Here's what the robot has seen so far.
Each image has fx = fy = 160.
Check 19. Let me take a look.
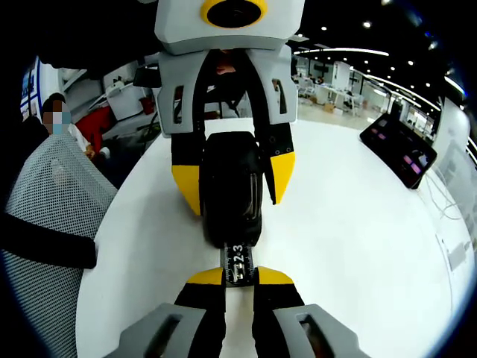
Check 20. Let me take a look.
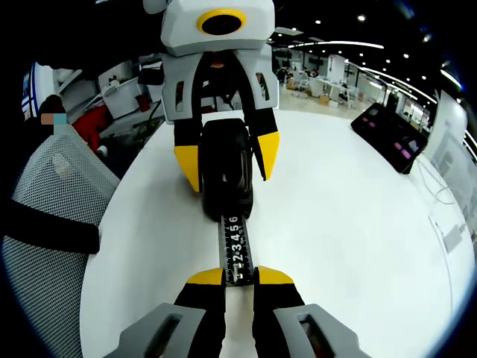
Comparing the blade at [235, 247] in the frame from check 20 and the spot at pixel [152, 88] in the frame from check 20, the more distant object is the spot at pixel [152, 88] in the frame from check 20.
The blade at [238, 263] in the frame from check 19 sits 12cm from the camera.
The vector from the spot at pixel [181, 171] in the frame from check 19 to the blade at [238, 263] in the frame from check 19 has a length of 8cm.
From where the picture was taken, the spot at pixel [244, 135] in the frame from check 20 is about 14cm away.
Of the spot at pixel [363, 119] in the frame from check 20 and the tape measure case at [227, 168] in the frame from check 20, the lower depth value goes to the tape measure case at [227, 168] in the frame from check 20.
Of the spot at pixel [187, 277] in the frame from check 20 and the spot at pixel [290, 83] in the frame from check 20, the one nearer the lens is the spot at pixel [187, 277] in the frame from check 20.
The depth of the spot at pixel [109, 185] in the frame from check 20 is 22cm.
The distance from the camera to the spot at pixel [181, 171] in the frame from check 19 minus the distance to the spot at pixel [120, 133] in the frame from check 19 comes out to -77cm.
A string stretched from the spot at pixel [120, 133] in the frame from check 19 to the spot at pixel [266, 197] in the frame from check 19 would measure 123cm.
